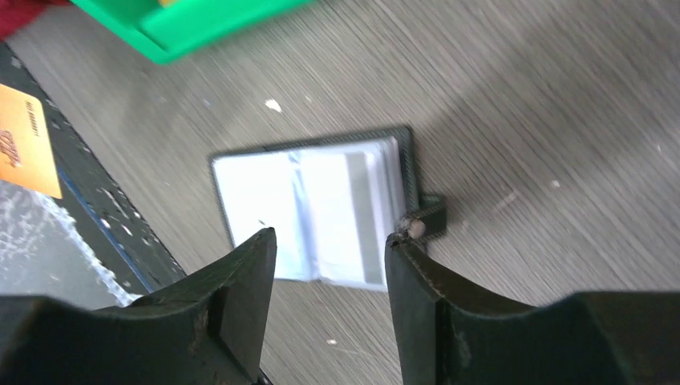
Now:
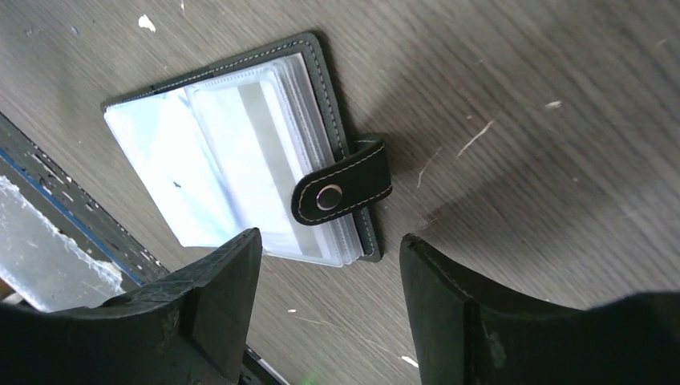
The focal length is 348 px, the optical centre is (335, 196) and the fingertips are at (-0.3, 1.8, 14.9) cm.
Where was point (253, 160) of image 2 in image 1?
[340, 207]
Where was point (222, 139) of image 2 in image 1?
[318, 189]
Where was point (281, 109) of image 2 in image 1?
[376, 173]
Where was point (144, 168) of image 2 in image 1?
[234, 208]
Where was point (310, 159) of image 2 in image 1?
[392, 211]
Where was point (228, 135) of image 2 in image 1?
[324, 187]
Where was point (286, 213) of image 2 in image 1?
[360, 249]
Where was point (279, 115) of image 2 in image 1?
[374, 177]
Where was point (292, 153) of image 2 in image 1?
[378, 204]
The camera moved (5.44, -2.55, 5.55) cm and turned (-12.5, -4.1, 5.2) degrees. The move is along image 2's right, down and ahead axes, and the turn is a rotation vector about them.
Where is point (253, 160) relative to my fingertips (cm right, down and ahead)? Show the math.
In image 1: (340, 207)
Lens distortion: small
Without the rotation = (340, 207) rotated by (12.5, 4.1, -5.2) degrees = (363, 129)
Disparity in x = 363 − 253 = 110 px
Pixels from centre = 363 − 335 = 28 px
Depth = (focal length × move right − pixels from centre × move ahead) ÷ disparity = (348 × 5.44 − 28 × 5.55) ÷ 110 = (1893.12 − 155.4) ÷ 110 = 1737.72 ÷ 110 = 15.8 cm
Right of the camera = (x − centre x) × depth ÷ focal length = (253 − 335) × 15.8 ÷ 348 = -3.7 cm
Down from the camera = (y − centre y) × depth ÷ focal length = (160 − 196) × 15.8 ÷ 348 = -1.6 cm
From the fingertips = (right, down, depth) − fingertips = (-3.7, -1.6, 15.8) − (-0.3, 1.8, 14.9) = (-3.4, -3.4, 0.9) cm
Between the fingers? no
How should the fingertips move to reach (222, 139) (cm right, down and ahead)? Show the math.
In image 1: (318, 189)
Lens distortion: small
Without the rotation = (318, 189) rotated by (12.5, 4.1, -5.2) degrees = (339, 112)
Disparity in x = 339 − 222 = 117 px
Pixels from centre = 339 − 335 = 4 px
Depth = (focal length × move right − pixels from centre × move ahead) ÷ disparity = (348 × 5.44 − 4 × 5.55) ÷ 117 = (1893.12 − 22.2) ÷ 117 = 1870.92 ÷ 117 = 16.0 cm
Right of the camera = (x − centre x) × depth ÷ focal length = (222 − 335) × 16.0 ÷ 348 = -5.2 cm
Down from the camera = (y − centre y) × depth ÷ focal length = (139 − 196) × 16.0 ÷ 348 = -2.6 cm
From the fingertips = (right, down, depth) − fingertips = (-5.2, -2.6, 16.0) − (-0.3, 1.8, 14.9) = (-4.9, -4.4, 1.1) cm
Between the fingers? no
